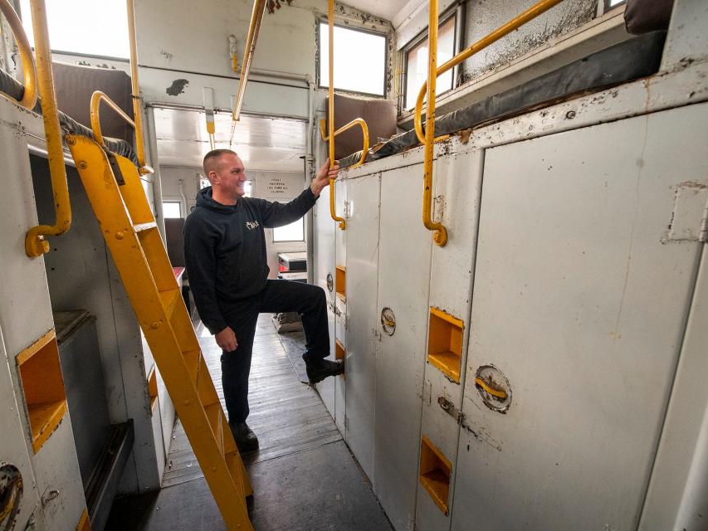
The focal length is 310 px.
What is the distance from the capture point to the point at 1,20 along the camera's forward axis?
2.44 metres

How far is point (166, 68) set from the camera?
2.86 metres

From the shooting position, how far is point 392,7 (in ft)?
11.6

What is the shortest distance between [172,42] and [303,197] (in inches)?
76.2

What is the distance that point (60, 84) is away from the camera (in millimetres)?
2539

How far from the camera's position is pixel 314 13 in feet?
10.9

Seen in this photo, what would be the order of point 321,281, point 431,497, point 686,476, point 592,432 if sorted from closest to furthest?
point 686,476, point 592,432, point 431,497, point 321,281

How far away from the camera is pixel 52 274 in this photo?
194 centimetres

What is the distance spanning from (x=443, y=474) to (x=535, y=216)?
1488mm

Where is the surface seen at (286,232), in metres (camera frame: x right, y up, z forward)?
(-1.75, 0.85, 8.06)

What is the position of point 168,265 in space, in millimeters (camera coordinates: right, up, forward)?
(-1080, 2, 1790)

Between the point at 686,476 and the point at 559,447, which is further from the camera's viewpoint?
the point at 559,447

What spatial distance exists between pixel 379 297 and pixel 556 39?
6.85 feet

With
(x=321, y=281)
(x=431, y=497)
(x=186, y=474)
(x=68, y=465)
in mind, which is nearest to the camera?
(x=68, y=465)

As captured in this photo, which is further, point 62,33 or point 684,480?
point 62,33

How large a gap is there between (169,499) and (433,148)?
291 centimetres

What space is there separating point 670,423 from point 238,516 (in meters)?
1.81

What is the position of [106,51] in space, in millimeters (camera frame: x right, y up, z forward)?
(-2236, 1935, 2755)

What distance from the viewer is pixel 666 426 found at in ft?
2.56

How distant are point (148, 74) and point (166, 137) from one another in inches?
68.2

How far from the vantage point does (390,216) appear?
1.86 metres

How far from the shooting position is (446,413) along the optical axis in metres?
1.52

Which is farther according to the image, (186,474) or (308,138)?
(308,138)
